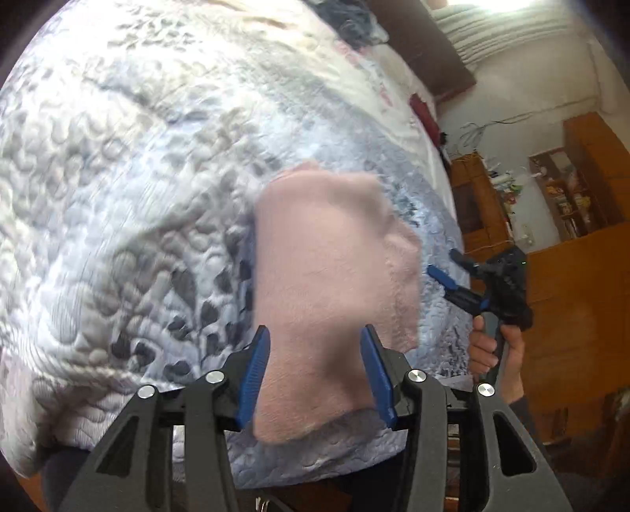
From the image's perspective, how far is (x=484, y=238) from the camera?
62.12 inches

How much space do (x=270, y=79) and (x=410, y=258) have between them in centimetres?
37.6

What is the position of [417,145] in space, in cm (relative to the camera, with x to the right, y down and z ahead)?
(39.7, -46.9, 78.5)

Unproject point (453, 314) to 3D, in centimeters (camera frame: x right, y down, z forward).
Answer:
(37.5, 12.6, 56.7)

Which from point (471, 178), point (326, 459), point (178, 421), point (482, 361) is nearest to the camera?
point (178, 421)

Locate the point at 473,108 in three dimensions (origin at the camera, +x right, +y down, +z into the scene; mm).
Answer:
(1399, -1405, 1425)

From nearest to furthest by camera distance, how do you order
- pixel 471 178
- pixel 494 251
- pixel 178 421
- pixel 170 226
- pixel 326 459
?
pixel 178 421
pixel 170 226
pixel 326 459
pixel 494 251
pixel 471 178

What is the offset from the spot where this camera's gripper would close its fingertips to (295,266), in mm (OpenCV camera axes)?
(-14, -36, 48)

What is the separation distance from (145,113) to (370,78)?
0.86 m

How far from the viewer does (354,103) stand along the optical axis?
524mm

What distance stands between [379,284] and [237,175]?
0.559ft

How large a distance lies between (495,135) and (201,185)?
2620 millimetres

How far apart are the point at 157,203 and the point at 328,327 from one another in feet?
0.49

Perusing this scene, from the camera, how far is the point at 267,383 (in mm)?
158

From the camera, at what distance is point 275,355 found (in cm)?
16.3

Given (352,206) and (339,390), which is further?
(352,206)

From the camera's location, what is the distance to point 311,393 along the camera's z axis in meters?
0.17

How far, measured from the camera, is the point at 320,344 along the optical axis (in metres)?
0.17

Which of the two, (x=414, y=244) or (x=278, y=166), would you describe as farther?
(x=414, y=244)

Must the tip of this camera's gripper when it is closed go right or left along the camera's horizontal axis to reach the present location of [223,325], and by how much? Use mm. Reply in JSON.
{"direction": "left", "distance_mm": 72}

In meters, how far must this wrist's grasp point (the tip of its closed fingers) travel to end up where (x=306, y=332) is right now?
0.04

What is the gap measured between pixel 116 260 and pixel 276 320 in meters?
0.12

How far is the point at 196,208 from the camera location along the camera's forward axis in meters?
0.16

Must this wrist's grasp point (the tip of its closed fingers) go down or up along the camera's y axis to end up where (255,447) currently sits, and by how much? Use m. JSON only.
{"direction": "down", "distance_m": 0.128}

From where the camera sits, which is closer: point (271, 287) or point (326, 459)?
point (271, 287)

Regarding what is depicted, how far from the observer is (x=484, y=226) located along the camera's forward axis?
5.291ft

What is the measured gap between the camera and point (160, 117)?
16.5cm
